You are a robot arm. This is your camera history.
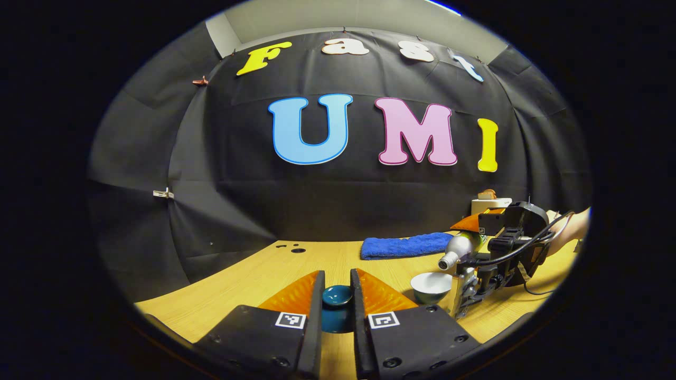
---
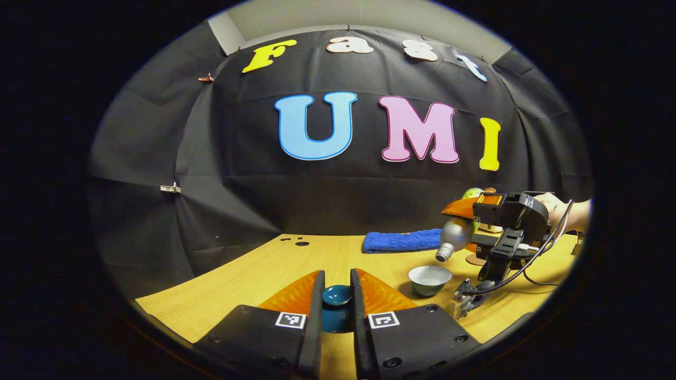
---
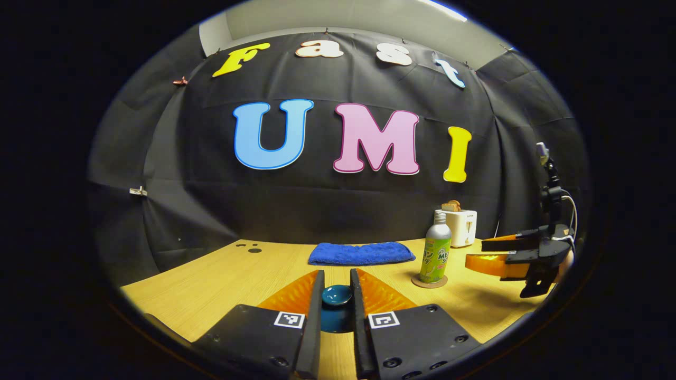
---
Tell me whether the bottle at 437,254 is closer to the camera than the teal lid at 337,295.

nope

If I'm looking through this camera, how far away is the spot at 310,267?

486 millimetres

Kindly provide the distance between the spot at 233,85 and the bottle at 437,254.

1031 millimetres

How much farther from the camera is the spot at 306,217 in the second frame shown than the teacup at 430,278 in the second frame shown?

459 millimetres

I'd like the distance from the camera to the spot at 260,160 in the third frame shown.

587 millimetres

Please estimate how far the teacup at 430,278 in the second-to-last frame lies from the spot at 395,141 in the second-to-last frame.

566 millimetres

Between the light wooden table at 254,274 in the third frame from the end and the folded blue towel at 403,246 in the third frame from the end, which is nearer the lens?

the light wooden table

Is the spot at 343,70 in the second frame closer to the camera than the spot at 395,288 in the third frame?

nope

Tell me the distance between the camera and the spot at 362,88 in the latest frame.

623 millimetres

